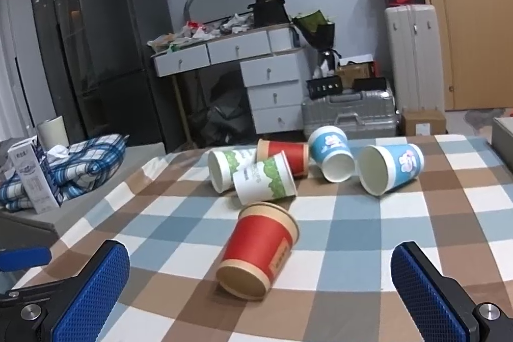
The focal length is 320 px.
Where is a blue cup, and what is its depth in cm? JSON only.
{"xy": [330, 151], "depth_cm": 47.6}
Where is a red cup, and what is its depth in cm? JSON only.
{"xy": [262, 240], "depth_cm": 29.2}
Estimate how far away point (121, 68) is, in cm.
204.1
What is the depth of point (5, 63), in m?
2.403
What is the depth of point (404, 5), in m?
1.412
